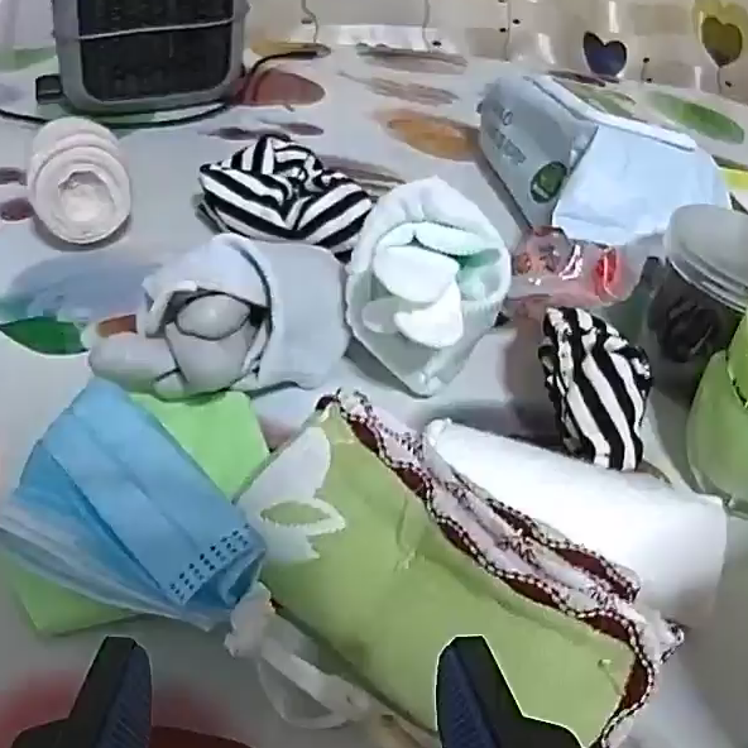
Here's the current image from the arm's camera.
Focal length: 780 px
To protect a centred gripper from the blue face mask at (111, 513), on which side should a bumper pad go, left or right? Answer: left
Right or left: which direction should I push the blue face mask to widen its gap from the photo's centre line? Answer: left
